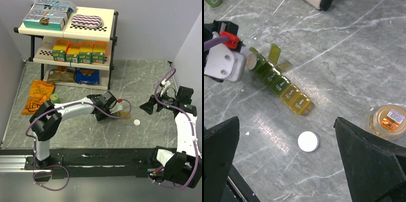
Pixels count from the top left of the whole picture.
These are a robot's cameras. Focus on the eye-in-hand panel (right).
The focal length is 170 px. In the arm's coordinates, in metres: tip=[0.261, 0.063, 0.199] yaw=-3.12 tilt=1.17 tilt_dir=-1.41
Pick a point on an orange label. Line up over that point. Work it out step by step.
Orange label: at (388, 120)
Spot straight below the gripper: (321, 135)
Gap right in the image ~ 0.102 m
Gap up in the image ~ 0.011 m
Image right, in the arm's axes = (cos(yaw), sin(yaw)) = (cos(-3.12), sin(-3.12)) = (-1.000, -0.022)
Image up, in the arm's axes = (-sin(yaw), cos(yaw)) = (0.022, -1.000)
Move = gap right * image right + gap up * image up = 0.102 * (-1.000, -0.022) + 0.011 * (0.022, -1.000) = (-0.102, -0.013) m
Goal = tip + move = (0.261, 0.063) + (-0.102, -0.013) = (0.159, 0.050) m
Length of the move = sqrt((-0.102)**2 + (-0.013)**2) = 0.103 m
Lined up to begin with (within 0.02 m)? 0.103 >= 0.02, so no
